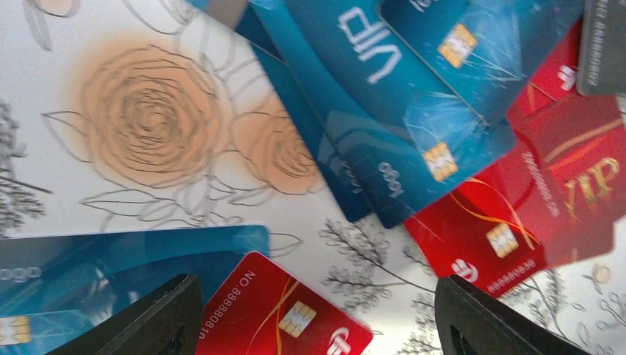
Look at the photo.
If this photo were flipped vertically, top to bottom, would the red card at (268,317) be on the left or right side of the blue VIP card at (486,41)? Left.
Should a hand pushing the blue VIP card at (486,41) toward the gripper rest on its left side, camera's view? No.
